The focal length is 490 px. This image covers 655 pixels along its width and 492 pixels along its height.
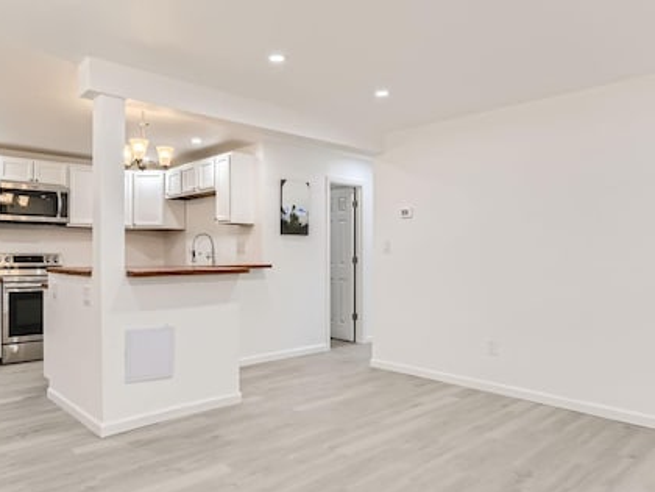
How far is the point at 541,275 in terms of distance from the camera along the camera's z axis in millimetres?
4113

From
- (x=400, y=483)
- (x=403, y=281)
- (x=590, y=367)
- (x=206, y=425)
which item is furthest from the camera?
(x=403, y=281)

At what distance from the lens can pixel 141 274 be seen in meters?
3.16

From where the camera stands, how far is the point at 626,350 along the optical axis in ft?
12.1

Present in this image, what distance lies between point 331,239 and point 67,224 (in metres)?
3.38

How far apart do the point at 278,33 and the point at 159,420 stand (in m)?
2.64

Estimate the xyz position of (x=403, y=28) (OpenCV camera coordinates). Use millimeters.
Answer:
(415, -1221, 2835)

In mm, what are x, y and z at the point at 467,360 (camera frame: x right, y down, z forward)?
(1241, 1031, 4520)

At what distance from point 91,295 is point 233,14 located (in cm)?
200

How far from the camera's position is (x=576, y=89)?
12.9 feet

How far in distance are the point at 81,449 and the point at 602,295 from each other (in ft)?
12.3

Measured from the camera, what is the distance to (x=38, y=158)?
566 centimetres

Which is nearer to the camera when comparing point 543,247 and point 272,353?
point 543,247

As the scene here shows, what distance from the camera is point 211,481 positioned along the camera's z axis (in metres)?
2.44

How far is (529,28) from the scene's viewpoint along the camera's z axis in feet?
9.45

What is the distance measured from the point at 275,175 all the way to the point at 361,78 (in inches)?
79.0

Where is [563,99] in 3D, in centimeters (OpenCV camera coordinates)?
(183, -114, 404)

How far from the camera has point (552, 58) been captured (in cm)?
331

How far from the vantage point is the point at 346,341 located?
261 inches

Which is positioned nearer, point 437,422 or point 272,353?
point 437,422

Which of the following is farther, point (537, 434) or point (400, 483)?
point (537, 434)

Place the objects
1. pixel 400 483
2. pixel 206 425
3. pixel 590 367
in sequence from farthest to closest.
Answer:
1. pixel 590 367
2. pixel 206 425
3. pixel 400 483

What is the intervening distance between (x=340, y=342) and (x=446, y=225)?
252 centimetres
